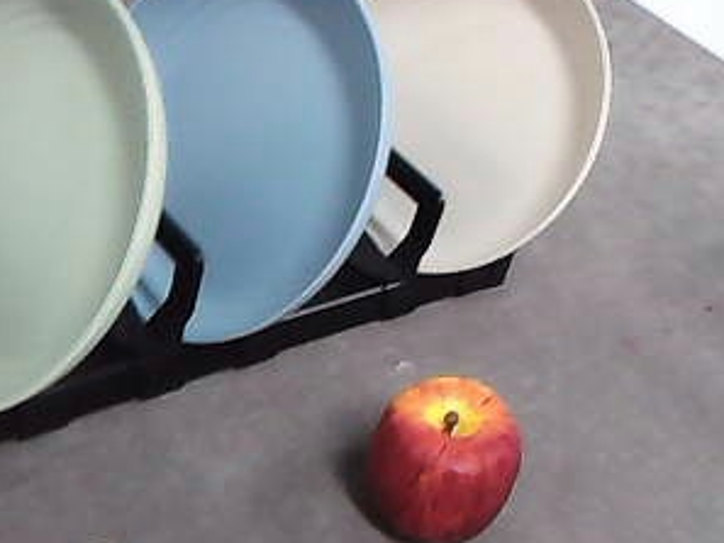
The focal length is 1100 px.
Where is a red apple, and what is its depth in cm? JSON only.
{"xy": [449, 439], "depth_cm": 49.9}
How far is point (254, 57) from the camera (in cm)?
57.5
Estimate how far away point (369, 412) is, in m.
0.59
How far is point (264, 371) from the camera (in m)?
0.59
